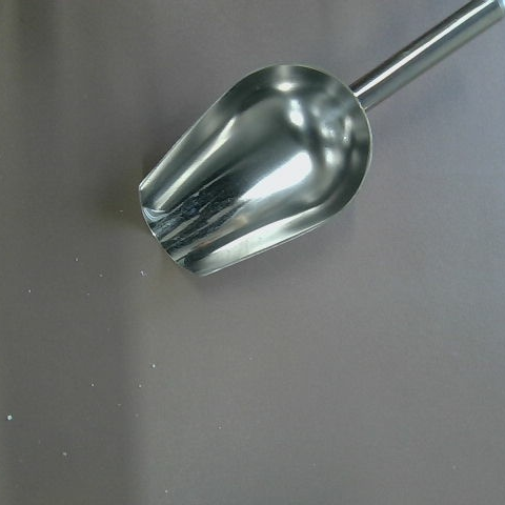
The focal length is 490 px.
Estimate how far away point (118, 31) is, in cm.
31.5
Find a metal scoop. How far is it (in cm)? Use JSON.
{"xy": [274, 160], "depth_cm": 29.4}
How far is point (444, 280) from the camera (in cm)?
32.7
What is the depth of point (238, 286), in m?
0.325
